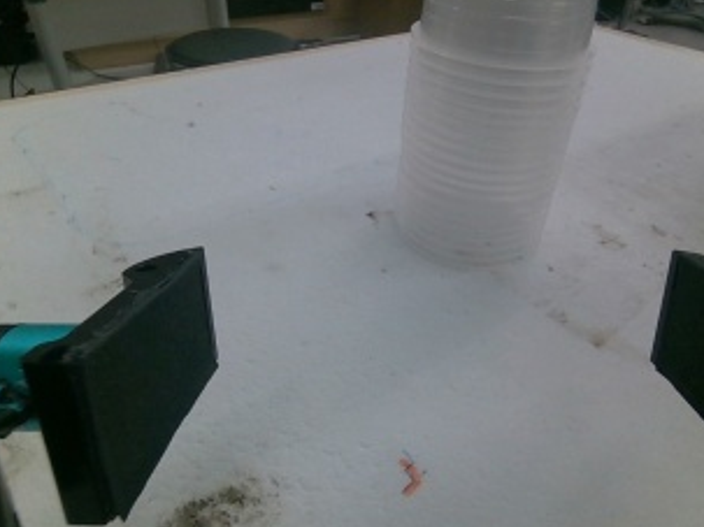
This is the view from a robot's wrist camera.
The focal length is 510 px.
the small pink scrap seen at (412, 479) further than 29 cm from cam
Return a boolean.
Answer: false
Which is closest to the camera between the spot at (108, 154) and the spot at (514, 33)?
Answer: Pretty sure it's the spot at (514, 33).
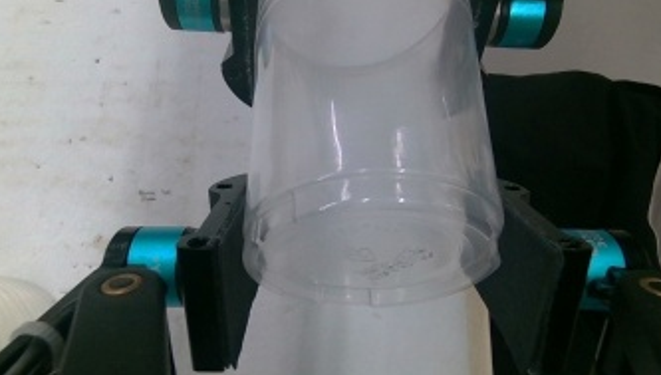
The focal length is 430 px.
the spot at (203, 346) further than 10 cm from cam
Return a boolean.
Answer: false
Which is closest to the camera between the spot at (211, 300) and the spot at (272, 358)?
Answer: Pretty sure it's the spot at (211, 300).
